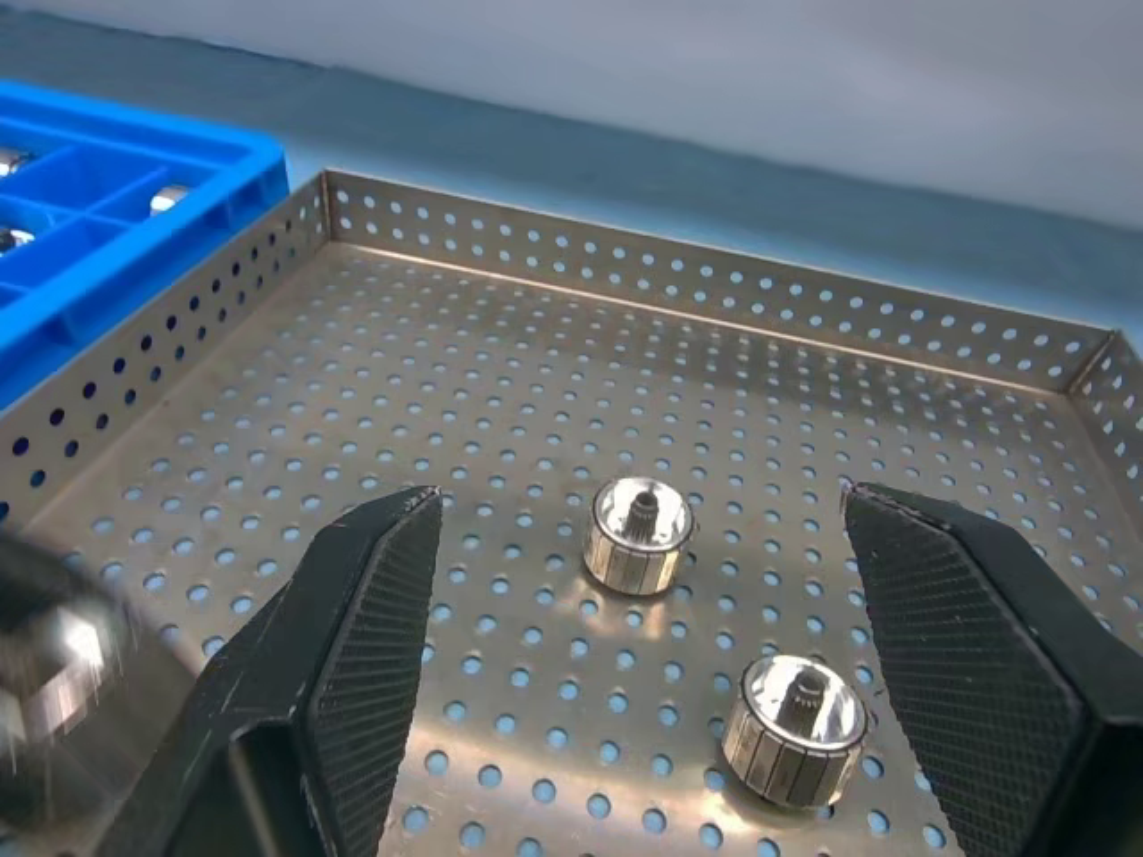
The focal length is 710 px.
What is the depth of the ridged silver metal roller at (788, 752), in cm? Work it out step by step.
Physical size ≈ 4.0 cm
Opposite edges: (773, 803), (817, 663)
Size in the image = sqrt((817 - 773)^2 + (803 - 663)^2) = 147 px
Distance from the camera = focal length * physical size / size in the image = 710 * 4.0 / 147 = 19.3 cm
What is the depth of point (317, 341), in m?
0.339
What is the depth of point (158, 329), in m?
0.276
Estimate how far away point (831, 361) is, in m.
0.380
